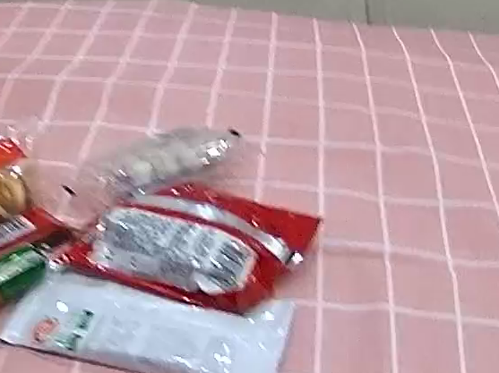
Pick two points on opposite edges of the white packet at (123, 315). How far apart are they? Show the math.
Physical size ≈ 13.5 cm
Edge pixels: (31, 292), (281, 356)
Size in the image = √((281 − 31)² + (356 − 292)²) = 258 px
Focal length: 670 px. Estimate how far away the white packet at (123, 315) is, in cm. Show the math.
Depth = focal length × physical size ÷ size in the image = 670 × 13.5 ÷ 258 = 35.1 cm
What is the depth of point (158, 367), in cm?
31.5
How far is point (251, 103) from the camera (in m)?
0.477
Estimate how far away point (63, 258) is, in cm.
36.8
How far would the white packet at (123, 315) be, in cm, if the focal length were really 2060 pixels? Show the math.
Depth = focal length × physical size ÷ size in the image = 2060 × 13.5 ÷ 258 = 107.8 cm
